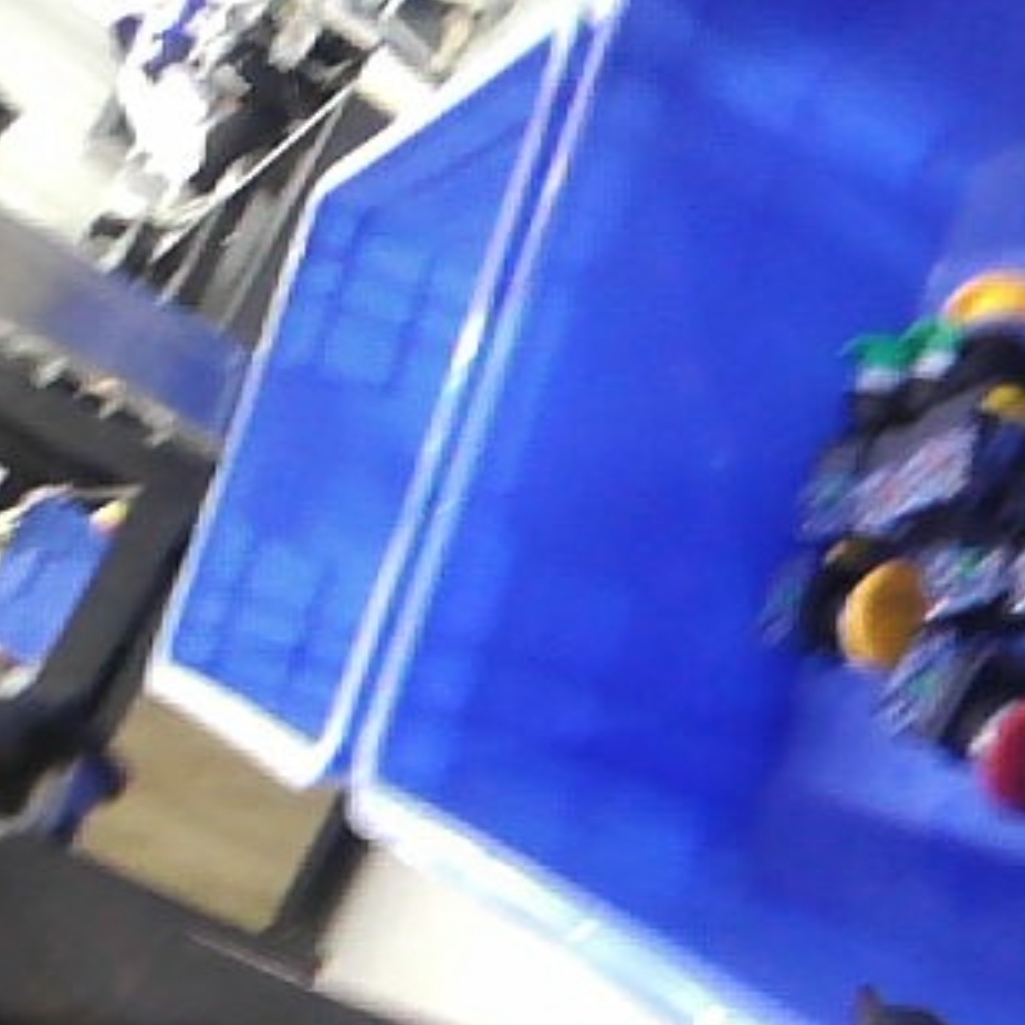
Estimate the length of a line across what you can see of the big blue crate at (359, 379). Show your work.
Actual size: about 33.1 cm
Opposite edges: (237, 742), (457, 101)
Size in pixels = sqrt((457 - 237)^2 + (742 - 101)^2) = 678 px
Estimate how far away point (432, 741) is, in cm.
58.5
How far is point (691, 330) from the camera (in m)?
0.614
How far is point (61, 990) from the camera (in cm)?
16.6
